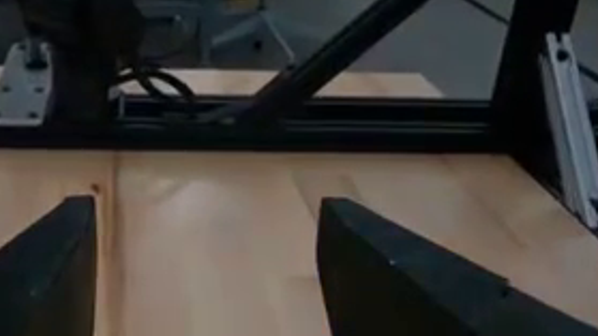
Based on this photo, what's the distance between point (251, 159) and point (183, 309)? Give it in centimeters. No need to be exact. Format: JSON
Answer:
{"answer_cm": 19}
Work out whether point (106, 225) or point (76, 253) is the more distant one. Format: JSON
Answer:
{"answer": "point (106, 225)"}
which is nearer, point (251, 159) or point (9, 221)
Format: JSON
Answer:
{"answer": "point (9, 221)"}
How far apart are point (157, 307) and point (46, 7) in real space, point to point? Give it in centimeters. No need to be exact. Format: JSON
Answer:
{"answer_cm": 24}
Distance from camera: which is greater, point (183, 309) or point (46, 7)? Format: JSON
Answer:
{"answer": "point (46, 7)"}
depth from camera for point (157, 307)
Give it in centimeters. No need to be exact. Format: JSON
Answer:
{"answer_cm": 39}
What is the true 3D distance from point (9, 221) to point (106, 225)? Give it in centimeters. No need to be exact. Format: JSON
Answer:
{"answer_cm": 6}
